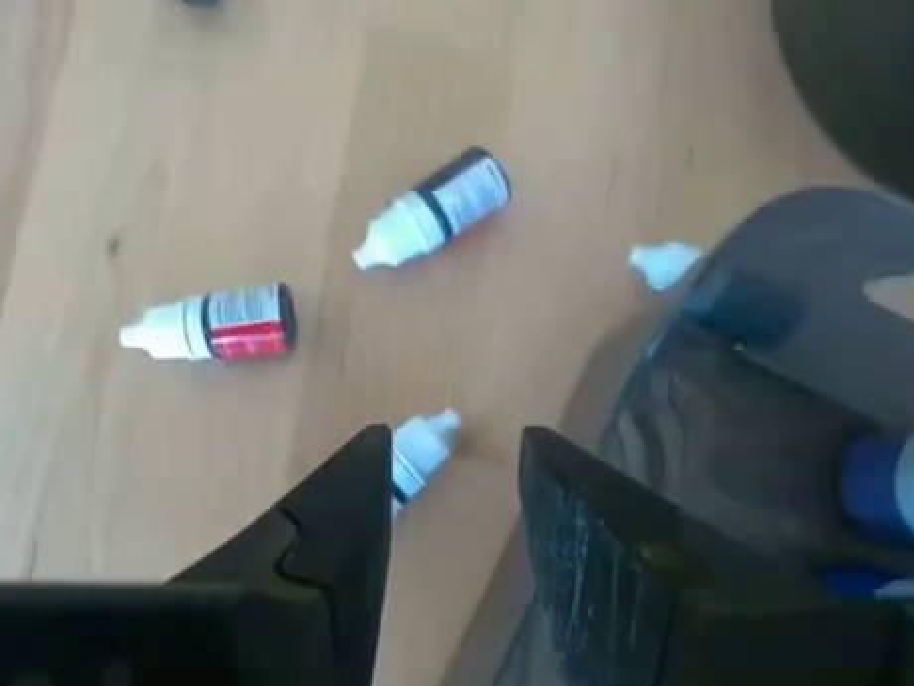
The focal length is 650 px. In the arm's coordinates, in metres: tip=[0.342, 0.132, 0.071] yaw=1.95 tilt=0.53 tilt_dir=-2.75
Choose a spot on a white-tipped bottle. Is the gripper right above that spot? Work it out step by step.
White-tipped bottle: at (424, 442)
Going straight down, the gripper lands at: (437, 468)
Offset right in the image: about -0.004 m
Offset up in the image: about 0.007 m
Image right, in the arm's axes = (cos(yaw), sin(yaw)) = (cos(1.95), sin(1.95)) = (-0.370, 0.929)
Image up, in the arm's axes = (-sin(yaw), cos(yaw)) = (-0.929, -0.370)
Move = offset right * image right + offset up * image up = -0.004 * (-0.370, 0.929) + 0.007 * (-0.929, -0.370) = (-0.005, -0.006) m
New position = tip + move = (0.342, 0.132) + (-0.005, -0.006) = (0.337, 0.126) m
Distance to move = sqrt((-0.005)^2 + (-0.006)^2) = 0.008 m
Lined up (within 0.02 m)? 0.008 < 0.02, so yes
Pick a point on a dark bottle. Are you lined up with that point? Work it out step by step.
Dark bottle: at (438, 203)
Going straight down, the gripper lands at: (437, 468)
Offset right in the image: about 0.000 m
Offset up in the image: about 0.071 m
Image right, in the arm's axes = (cos(yaw), sin(yaw)) = (cos(1.95), sin(1.95)) = (-0.370, 0.929)
Image up, in the arm's axes = (-sin(yaw), cos(yaw)) = (-0.929, -0.370)
Move = offset right * image right + offset up * image up = 0.000 * (-0.370, 0.929) + 0.071 * (-0.929, -0.370) = (-0.066, -0.026) m
New position = tip + move = (0.342, 0.132) + (-0.066, -0.026) = (0.276, 0.106) m
Distance to move = sqrt((-0.066)^2 + (-0.026)^2) = 0.071 m
Lined up (within 0.02 m)? 0.071 >= 0.02, so no
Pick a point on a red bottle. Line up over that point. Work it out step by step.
Red bottle: at (217, 325)
Going straight down, the gripper lands at: (437, 468)
Offset right in the image: about -0.059 m
Offset up in the image: about 0.038 m
Image right, in the arm's axes = (cos(yaw), sin(yaw)) = (cos(1.95), sin(1.95)) = (-0.370, 0.929)
Image up, in the arm's axes = (-sin(yaw), cos(yaw)) = (-0.929, -0.370)
Move = offset right * image right + offset up * image up = -0.059 * (-0.370, 0.929) + 0.038 * (-0.929, -0.370) = (-0.013, -0.069) m
New position = tip + move = (0.342, 0.132) + (-0.013, -0.069) = (0.329, 0.063) m
Distance to move = sqrt((-0.013)^2 + (-0.069)^2) = 0.070 m
Lined up before moving (within 0.02 m)? 0.070 >= 0.02, so no
